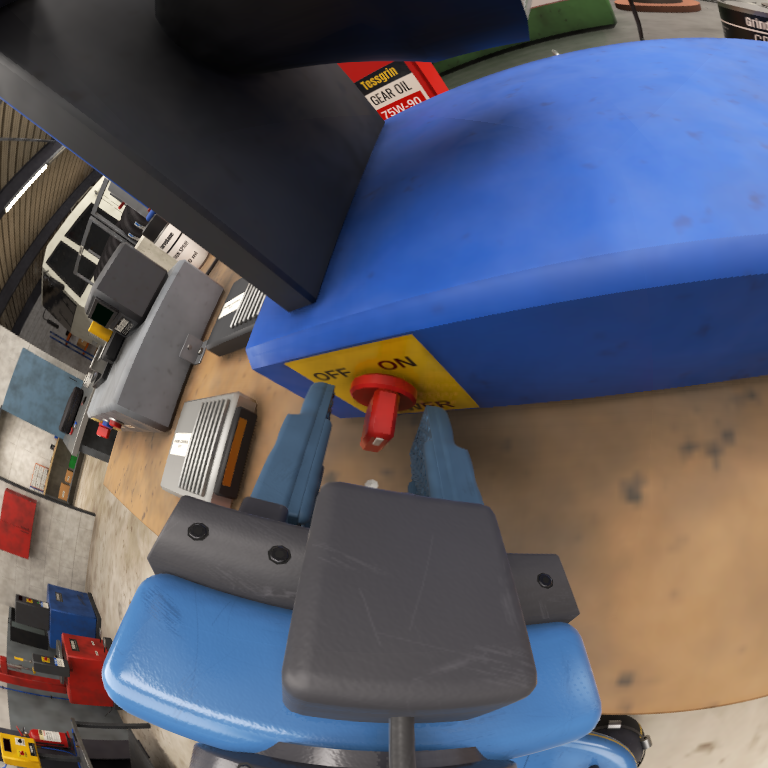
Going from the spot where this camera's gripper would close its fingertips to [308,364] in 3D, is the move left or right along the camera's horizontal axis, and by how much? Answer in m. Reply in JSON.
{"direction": "left", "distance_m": 0.030}

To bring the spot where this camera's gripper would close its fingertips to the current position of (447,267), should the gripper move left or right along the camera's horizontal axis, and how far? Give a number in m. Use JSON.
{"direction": "right", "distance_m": 0.026}

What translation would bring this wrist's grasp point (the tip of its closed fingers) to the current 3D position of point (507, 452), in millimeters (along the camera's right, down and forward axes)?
(66, 17, 4)

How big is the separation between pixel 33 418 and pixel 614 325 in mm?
6052

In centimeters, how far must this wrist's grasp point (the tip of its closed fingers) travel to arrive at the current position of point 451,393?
3.8

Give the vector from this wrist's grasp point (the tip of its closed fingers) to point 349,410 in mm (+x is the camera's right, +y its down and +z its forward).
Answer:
(-17, -1, 51)

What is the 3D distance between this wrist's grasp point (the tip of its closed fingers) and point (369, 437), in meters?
0.016

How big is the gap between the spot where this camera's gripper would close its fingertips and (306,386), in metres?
0.048

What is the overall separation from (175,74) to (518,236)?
0.154 metres

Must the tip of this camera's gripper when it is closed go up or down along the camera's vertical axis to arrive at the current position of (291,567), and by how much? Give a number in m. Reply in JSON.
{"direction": "down", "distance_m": 0.019}

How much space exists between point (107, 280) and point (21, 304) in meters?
19.243

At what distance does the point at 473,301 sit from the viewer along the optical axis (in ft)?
0.337

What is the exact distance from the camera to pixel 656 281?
7.1cm

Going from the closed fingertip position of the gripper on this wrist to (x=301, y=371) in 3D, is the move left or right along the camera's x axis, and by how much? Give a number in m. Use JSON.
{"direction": "left", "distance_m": 0.036}

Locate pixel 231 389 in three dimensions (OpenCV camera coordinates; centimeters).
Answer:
(-16.9, 0.6, 35.5)

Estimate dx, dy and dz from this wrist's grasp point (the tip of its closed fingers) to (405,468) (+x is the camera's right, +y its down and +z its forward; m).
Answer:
(0.017, 0.031, 0.034)

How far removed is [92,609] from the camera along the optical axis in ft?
8.532

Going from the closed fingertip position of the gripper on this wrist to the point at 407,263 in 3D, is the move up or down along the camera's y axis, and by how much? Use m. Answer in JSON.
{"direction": "up", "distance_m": 0.062}

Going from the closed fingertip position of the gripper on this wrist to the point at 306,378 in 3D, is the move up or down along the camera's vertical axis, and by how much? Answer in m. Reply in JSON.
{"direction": "up", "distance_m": 0.020}

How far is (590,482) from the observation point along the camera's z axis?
0.430 feet
